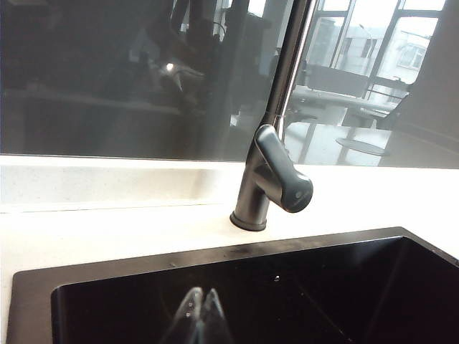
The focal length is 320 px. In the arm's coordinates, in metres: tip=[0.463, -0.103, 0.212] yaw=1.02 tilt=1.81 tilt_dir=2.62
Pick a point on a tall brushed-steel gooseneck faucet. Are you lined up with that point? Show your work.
Tall brushed-steel gooseneck faucet: at (276, 150)
Spot straight below the gripper: below the picture
Error right in the picture ≈ 0.045 m
Error up in the picture ≈ 0.208 m
Picture right, in the arm's axes = (cos(yaw), sin(yaw)) = (cos(1.02), sin(1.02)) = (0.523, 0.852)
Picture up, in the arm's axes = (-sin(yaw), cos(yaw)) = (-0.852, 0.523)
Move = error right × picture right + error up × picture up = 0.045 × (0.523, 0.852) + 0.208 × (-0.852, 0.523) = (-0.154, 0.147) m
Target = tip + move = (0.463, -0.103) + (-0.154, 0.147) = (0.309, 0.044) m
Length of the move = √((-0.154)² + 0.147²) = 0.213 m
Lined up (within 0.02 m)? 0.213 ≥ 0.02, so no
